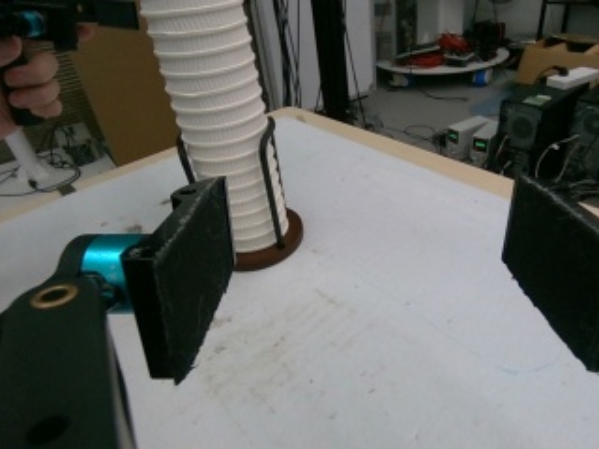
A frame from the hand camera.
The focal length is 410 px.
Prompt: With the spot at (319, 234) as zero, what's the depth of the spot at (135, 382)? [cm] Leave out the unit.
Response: -12.1

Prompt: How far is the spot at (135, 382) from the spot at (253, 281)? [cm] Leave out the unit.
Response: 12.8

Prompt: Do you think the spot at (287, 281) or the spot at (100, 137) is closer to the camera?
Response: spot at (287, 281)

